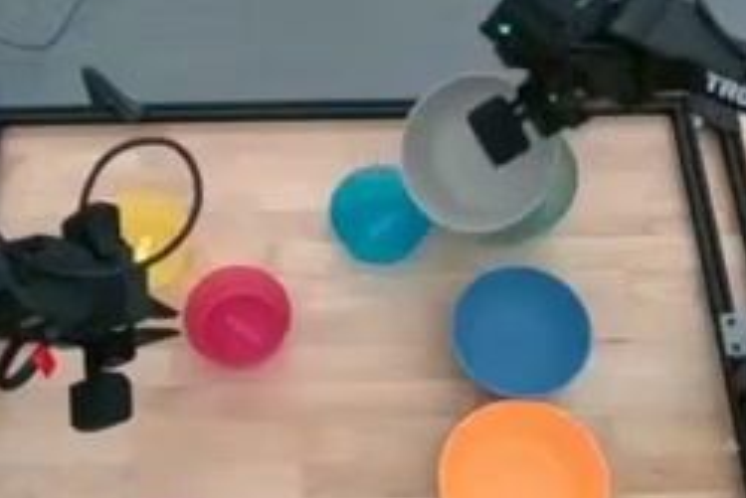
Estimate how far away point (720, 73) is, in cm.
71.0
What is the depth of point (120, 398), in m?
0.75
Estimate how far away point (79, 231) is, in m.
0.81
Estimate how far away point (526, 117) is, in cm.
91.3
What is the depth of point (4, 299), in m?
0.66
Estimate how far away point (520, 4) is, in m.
0.80
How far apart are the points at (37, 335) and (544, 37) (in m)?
0.48
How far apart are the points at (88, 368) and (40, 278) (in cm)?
14.4
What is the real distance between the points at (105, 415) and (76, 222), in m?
0.17
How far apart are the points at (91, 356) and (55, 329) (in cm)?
5.0
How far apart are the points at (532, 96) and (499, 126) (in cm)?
4.9
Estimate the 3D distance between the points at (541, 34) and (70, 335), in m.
0.46
